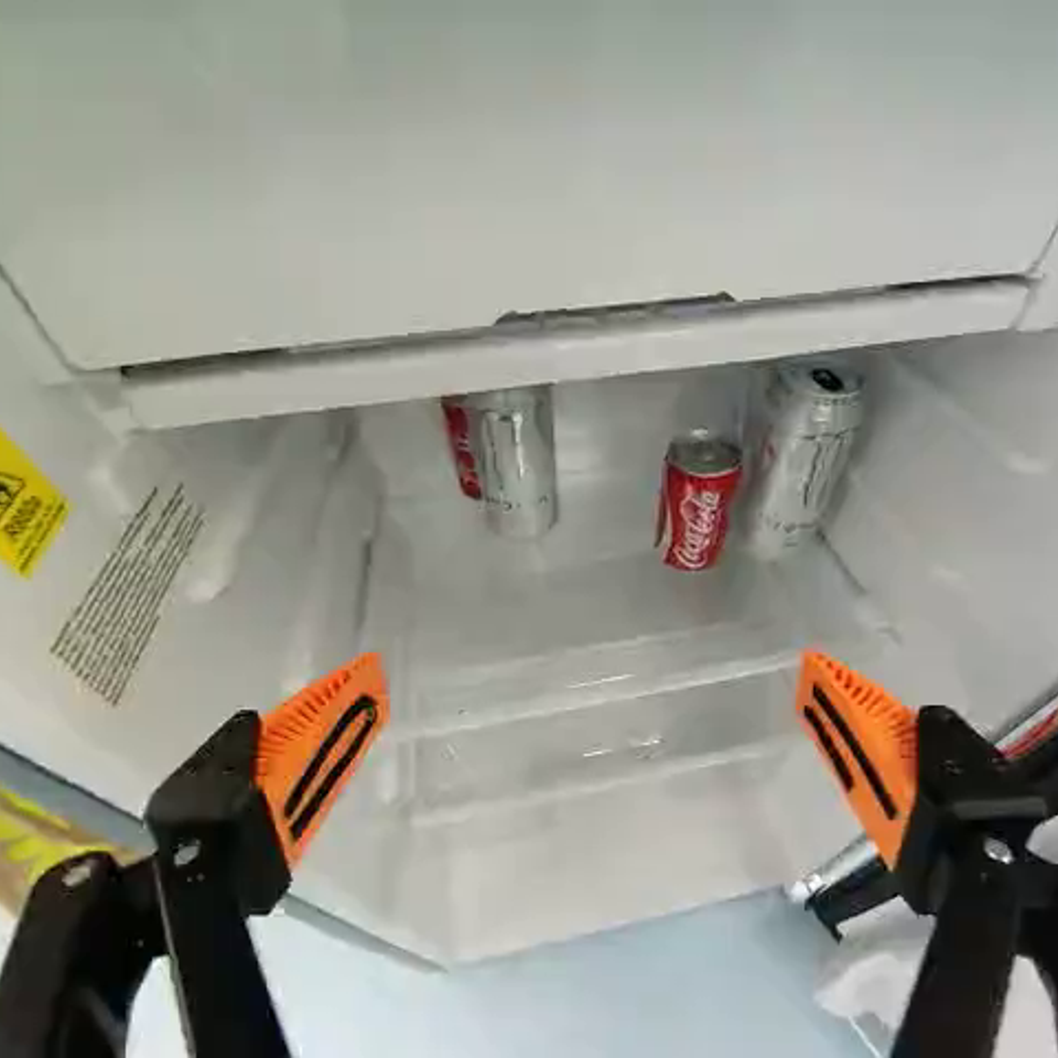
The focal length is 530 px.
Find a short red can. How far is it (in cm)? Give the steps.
Pixel: (699, 512)
Opposite edges: (691, 569), (706, 431)
Apparent size = sqrt((706 - 691)**2 + (569 - 431)**2) = 139 px
Physical size ~ 10.8 cm
Depth = focal length * physical size / apparent size = 530 * 10.8 / 139 = 41.2 cm
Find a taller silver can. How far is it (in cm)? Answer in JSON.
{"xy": [803, 468], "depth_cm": 36.6}
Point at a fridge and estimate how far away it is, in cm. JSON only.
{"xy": [1032, 419], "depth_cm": 25.9}
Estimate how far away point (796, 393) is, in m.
0.338
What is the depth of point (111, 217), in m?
0.125
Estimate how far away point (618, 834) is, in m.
0.637
